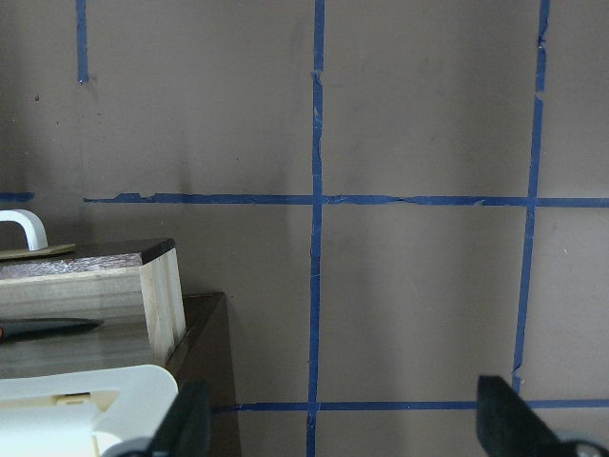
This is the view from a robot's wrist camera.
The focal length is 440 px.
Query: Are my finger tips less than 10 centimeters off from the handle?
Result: No.
